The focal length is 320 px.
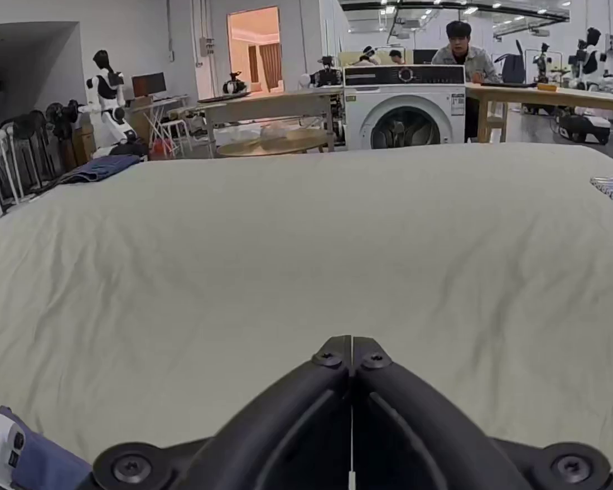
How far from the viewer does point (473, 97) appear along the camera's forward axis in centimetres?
128.8

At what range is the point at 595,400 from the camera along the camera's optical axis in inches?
7.10

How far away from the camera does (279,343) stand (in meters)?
0.328

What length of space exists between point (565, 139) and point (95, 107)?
6.018m

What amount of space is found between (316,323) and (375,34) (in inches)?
338.90

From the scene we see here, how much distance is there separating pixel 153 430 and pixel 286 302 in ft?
0.687

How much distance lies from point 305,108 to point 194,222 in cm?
118.5

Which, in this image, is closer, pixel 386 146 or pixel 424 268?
pixel 424 268

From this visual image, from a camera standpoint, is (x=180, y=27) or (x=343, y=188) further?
(x=180, y=27)

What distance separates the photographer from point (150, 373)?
0.301 m

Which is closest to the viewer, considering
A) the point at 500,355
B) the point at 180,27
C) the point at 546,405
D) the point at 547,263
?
the point at 546,405

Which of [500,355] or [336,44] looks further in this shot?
[336,44]

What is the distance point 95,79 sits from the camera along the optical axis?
287.2 cm

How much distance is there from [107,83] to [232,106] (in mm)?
2721

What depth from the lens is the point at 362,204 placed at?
59.7 cm

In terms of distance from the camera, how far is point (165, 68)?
528.4 cm

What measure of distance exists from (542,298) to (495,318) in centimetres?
7.3

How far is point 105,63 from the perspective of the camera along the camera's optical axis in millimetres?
2909

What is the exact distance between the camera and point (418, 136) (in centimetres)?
142.2

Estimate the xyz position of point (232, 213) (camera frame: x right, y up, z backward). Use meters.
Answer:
(-0.148, 0.060, -0.624)

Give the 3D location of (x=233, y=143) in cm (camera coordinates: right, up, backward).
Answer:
(-50.4, 66.6, -203.1)

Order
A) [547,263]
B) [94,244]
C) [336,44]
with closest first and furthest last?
[547,263] → [94,244] → [336,44]

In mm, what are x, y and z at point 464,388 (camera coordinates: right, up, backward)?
(134, -133, -243)
